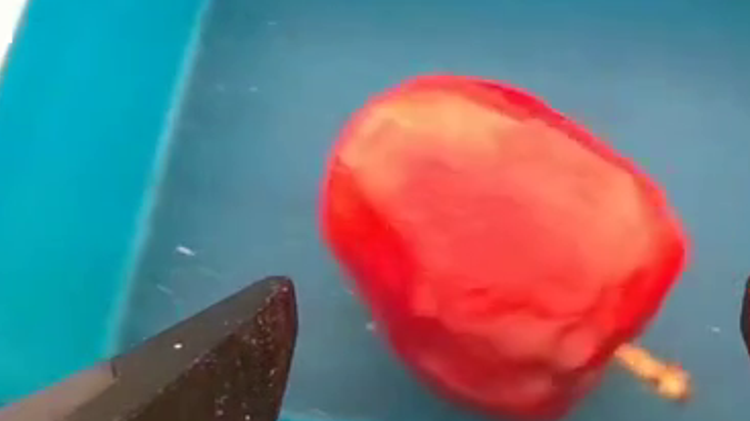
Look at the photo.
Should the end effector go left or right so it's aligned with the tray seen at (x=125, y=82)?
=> left
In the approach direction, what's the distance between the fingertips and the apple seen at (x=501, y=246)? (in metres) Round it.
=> 0.03 m
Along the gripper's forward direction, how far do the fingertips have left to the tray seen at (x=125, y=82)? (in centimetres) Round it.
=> 11 cm
